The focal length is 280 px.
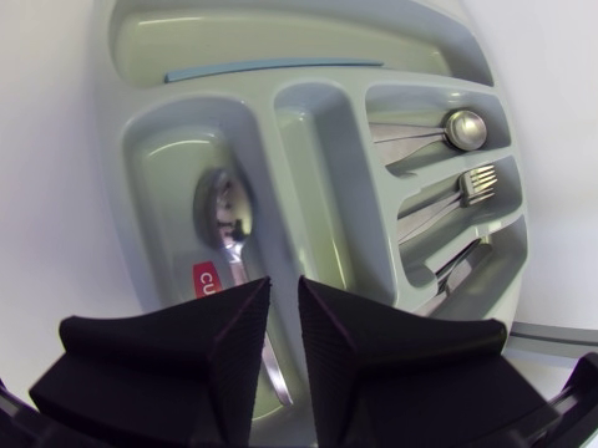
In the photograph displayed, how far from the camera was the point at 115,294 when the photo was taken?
115 millimetres

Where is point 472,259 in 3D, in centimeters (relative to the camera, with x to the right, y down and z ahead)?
(18.4, 3.9, 25.8)

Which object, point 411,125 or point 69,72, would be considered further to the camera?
point 411,125

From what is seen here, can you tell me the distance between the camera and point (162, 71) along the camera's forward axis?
125mm

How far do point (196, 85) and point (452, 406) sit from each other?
0.128 m

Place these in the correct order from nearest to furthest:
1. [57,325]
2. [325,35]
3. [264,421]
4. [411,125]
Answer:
[57,325] → [264,421] → [325,35] → [411,125]

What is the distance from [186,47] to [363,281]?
0.558 feet

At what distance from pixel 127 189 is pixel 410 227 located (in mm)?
191

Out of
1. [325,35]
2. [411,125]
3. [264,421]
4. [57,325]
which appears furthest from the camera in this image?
[411,125]

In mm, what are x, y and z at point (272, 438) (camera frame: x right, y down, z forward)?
(-14, 127, 131)

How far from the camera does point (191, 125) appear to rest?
12.3 centimetres

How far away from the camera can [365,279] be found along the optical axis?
15.6 centimetres

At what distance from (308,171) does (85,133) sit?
0.123 metres

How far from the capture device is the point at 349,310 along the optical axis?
2.75 inches

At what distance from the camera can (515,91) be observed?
0.395 m

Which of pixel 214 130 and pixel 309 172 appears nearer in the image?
pixel 214 130

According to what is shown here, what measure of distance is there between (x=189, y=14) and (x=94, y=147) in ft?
0.319

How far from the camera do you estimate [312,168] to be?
0.156 metres

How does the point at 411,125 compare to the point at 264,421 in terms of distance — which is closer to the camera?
the point at 264,421

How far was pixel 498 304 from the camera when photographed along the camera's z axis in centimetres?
20.6

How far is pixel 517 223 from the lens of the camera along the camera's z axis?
9.74 inches

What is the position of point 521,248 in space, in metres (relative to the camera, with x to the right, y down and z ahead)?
(0.255, 0.032, 0.251)

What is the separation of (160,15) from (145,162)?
0.300 ft
